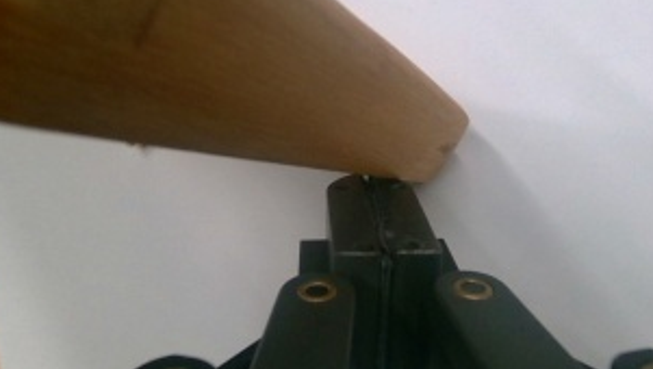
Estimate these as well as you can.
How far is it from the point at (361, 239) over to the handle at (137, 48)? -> About 48 millimeters apart.
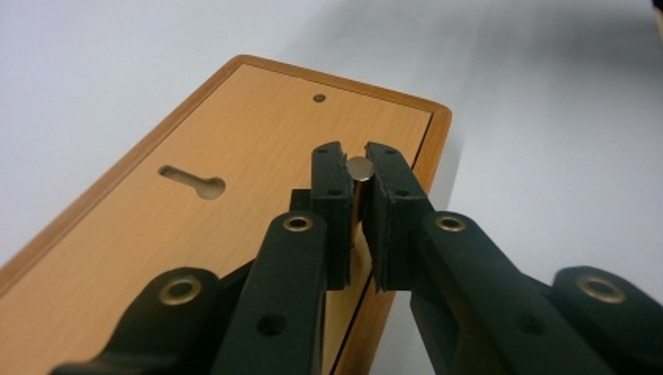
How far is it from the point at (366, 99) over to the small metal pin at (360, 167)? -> About 82 millimeters apart.
